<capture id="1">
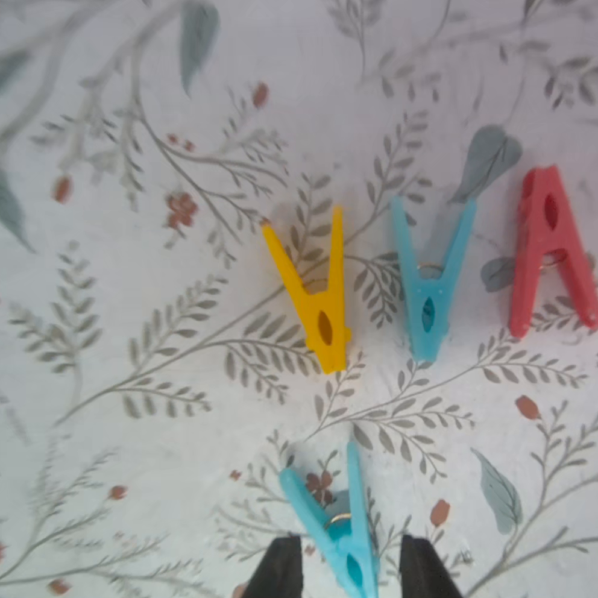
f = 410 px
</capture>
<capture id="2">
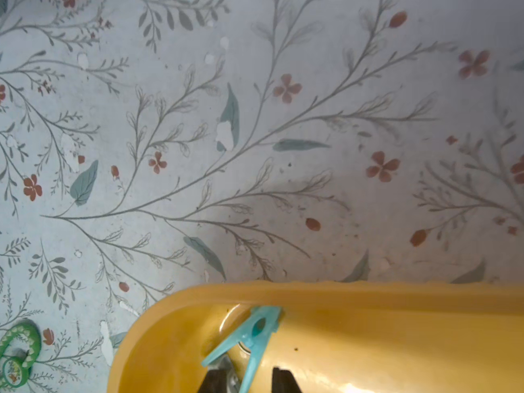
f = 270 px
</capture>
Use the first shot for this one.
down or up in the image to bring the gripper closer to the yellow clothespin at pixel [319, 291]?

Up.

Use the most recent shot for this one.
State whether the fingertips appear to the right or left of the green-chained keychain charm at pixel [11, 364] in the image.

Right.

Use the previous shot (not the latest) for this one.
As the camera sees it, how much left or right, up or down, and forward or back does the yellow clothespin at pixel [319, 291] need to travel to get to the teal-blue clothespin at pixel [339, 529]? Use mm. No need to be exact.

Right 7 millimeters / down 85 millimeters / back 1 millimeter.

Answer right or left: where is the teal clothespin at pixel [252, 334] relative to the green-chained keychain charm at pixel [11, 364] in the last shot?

Right.

